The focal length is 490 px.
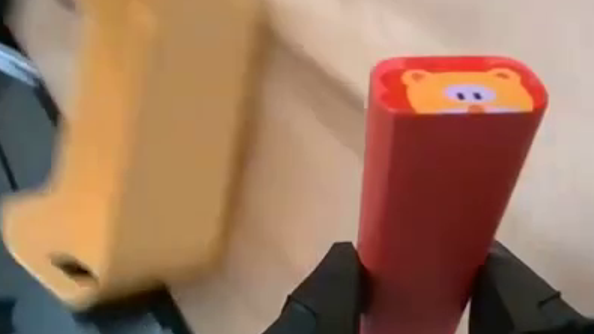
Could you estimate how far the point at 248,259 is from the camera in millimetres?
285

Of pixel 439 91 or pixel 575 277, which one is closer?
pixel 439 91

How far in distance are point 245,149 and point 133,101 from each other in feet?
0.262

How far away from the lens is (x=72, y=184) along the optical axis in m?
0.351

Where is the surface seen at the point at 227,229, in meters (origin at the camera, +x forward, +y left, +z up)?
(0.299, 0.041, -0.038)

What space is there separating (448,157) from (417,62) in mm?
15

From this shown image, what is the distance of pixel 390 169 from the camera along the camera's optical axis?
0.072 metres

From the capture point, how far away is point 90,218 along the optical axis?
335mm

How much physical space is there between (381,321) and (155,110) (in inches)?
6.76

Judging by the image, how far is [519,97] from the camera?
0.215 feet

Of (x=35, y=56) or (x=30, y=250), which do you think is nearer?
(x=30, y=250)

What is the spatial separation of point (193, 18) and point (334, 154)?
3.80 inches

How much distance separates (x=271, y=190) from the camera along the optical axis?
0.904 feet

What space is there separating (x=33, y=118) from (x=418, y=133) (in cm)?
55.7

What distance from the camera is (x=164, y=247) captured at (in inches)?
10.25

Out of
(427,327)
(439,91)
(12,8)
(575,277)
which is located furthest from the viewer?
(12,8)

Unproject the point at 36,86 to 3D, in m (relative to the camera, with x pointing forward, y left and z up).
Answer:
(0.541, 0.273, 0.085)

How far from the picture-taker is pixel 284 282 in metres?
0.262

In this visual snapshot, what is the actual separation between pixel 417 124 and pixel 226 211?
237mm

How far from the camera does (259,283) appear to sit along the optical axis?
0.277 m

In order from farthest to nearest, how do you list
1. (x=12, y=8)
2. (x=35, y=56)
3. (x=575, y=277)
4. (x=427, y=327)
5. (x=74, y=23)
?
(x=12, y=8)
(x=35, y=56)
(x=74, y=23)
(x=575, y=277)
(x=427, y=327)

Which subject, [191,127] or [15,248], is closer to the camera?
[191,127]

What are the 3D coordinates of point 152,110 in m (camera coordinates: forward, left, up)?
(0.237, 0.067, 0.026)
